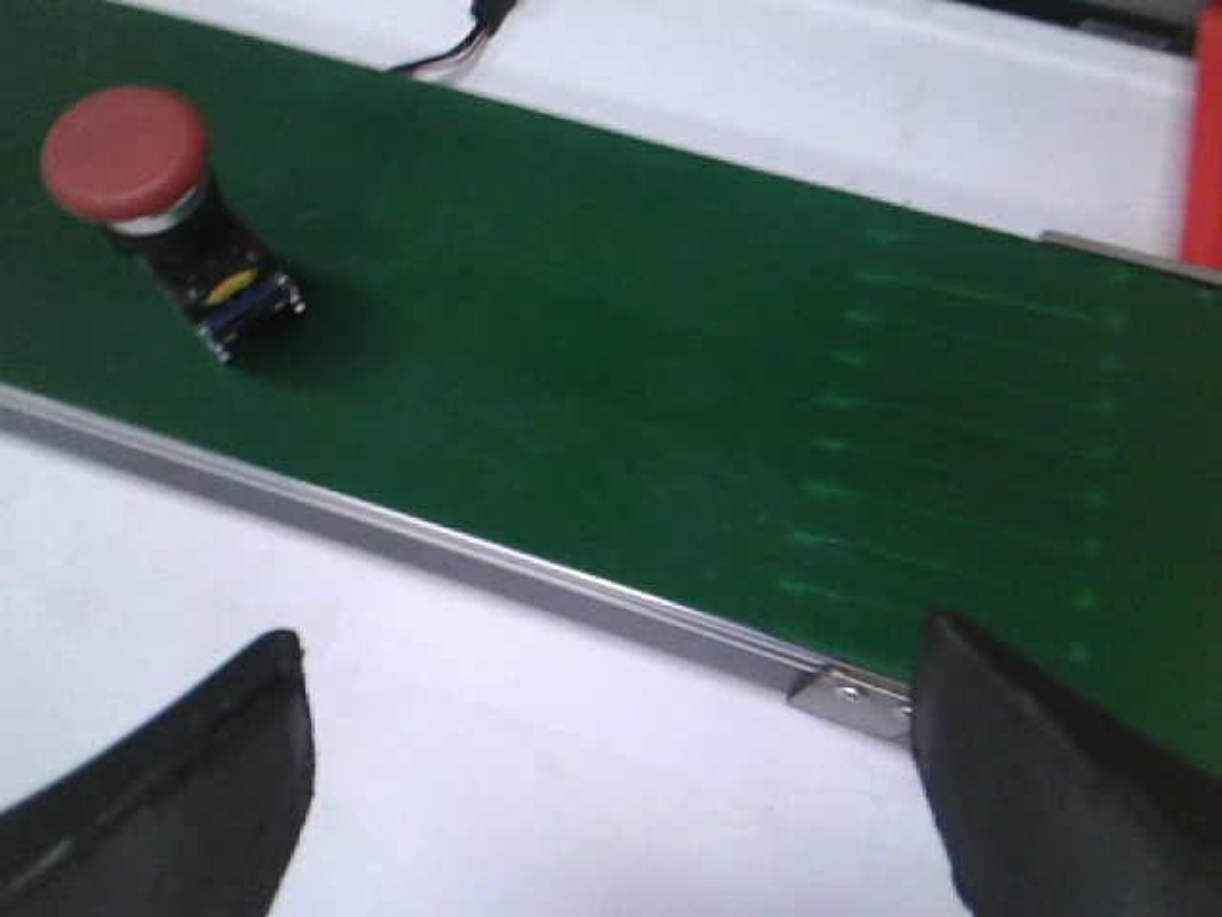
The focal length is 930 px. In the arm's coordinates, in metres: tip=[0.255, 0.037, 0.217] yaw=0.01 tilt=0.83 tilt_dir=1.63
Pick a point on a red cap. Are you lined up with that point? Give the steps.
Red cap: pixel (125, 153)
Spot straight below the gripper: (660, 827)
Error right in the picture ~ -0.113 m
Error up in the picture ~ 0.134 m
Picture right, in the arm's axes = (cos(yaw), sin(yaw)) = (cos(0.01), sin(0.01)) = (1.000, 0.010)
Picture up, in the arm's axes = (-sin(yaw), cos(yaw)) = (-0.010, 1.000)
Move = error right * picture right + error up * picture up = -0.113 * (1.000, 0.010) + 0.134 * (-0.010, 1.000) = (-0.114, 0.133) m
New position = tip + move = (0.255, 0.037) + (-0.114, 0.133) = (0.141, 0.170) m
Length of the move = sqrt((-0.114)**2 + 0.133**2) = 0.175 m
Lined up (within 0.02 m)? 0.175 >= 0.02, so no
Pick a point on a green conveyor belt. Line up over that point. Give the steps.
Green conveyor belt: pixel (816, 415)
Spot straight below the gripper: (660, 827)
Error right in the picture ~ 0.052 m
Error up in the picture ~ 0.105 m
Picture right, in the arm's axes = (cos(yaw), sin(yaw)) = (cos(0.01), sin(0.01)) = (1.000, 0.010)
Picture up, in the arm's axes = (-sin(yaw), cos(yaw)) = (-0.010, 1.000)
Move = error right * picture right + error up * picture up = 0.052 * (1.000, 0.010) + 0.105 * (-0.010, 1.000) = (0.051, 0.106) m
New position = tip + move = (0.255, 0.037) + (0.051, 0.106) = (0.306, 0.143) m
Length of the move = sqrt(0.051**2 + 0.106**2) = 0.118 m
Lined up already (within 0.02 m)? 0.118 >= 0.02, so no
